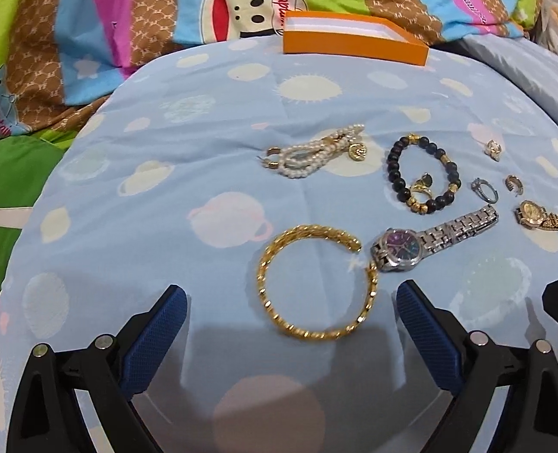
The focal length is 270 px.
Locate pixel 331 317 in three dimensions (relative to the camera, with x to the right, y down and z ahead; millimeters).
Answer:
(23, 42, 115)

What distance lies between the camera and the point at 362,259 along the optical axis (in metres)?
0.130

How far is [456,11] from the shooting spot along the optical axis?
0.354 m

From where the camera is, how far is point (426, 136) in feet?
0.595

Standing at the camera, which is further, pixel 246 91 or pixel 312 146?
pixel 246 91

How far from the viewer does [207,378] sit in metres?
0.101

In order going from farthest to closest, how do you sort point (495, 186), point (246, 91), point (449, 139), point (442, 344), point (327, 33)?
point (327, 33) > point (246, 91) > point (449, 139) > point (495, 186) > point (442, 344)

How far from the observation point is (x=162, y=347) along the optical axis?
0.293 ft

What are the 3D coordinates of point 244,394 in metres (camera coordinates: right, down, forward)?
(-0.015, 0.072, 0.097)

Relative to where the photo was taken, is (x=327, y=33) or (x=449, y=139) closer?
(x=449, y=139)

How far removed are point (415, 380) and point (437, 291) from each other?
0.046 metres

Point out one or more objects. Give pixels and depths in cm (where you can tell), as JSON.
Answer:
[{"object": "open orange box", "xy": [354, 40], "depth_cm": 26.9}, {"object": "small gold ring", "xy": [421, 187]}, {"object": "pale blue sheet", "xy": [212, 168], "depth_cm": 17.5}, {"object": "silver watch", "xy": [427, 240], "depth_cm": 12.8}]

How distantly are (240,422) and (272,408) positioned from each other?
0.050ft

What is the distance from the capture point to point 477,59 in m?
0.347

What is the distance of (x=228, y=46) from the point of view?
33.4cm

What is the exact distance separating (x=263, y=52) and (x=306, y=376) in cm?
36.6

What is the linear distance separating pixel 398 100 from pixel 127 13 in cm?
57.4

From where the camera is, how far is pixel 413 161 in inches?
6.57
